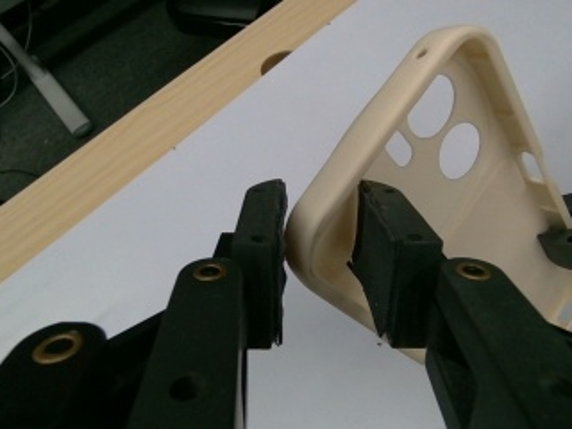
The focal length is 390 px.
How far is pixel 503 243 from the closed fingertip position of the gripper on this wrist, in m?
0.09

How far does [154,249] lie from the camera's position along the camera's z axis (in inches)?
12.01

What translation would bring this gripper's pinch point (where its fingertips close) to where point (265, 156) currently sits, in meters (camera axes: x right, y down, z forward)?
(-0.030, -0.051, 0.218)

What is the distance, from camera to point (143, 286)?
0.956ft

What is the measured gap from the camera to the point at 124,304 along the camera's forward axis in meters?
0.29

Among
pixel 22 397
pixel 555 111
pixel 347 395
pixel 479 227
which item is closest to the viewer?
pixel 22 397

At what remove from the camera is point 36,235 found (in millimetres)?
355

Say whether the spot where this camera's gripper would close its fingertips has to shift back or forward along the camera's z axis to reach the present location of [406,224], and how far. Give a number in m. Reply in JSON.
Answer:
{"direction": "back", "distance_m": 0.033}

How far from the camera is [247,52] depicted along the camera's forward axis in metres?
0.43

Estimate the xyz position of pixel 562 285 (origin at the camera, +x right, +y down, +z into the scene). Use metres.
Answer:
(0.134, 0.034, 0.183)

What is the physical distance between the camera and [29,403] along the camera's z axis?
50 mm

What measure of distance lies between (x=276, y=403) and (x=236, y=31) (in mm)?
741

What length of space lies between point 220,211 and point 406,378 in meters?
0.18

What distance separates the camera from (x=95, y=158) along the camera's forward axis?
0.39 m

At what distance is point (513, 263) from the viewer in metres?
0.16

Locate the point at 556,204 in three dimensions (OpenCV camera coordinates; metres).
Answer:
(0.109, -0.004, 0.152)

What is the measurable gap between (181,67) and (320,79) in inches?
43.80

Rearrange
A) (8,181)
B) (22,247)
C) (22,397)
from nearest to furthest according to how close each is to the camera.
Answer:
1. (22,397)
2. (22,247)
3. (8,181)

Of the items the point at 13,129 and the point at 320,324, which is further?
the point at 13,129

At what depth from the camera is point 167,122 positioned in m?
0.40

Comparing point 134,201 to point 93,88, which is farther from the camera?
point 93,88

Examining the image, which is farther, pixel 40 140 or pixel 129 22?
pixel 129 22

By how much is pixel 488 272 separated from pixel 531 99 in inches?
12.47

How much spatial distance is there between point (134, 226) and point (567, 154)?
1.123ft

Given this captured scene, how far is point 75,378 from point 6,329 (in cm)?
30.6

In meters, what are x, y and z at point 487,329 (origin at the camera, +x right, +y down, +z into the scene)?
(0.029, 0.017, 0.055)

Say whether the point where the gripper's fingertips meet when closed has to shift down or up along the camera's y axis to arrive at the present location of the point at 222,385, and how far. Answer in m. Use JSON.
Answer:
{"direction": "down", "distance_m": 0.020}
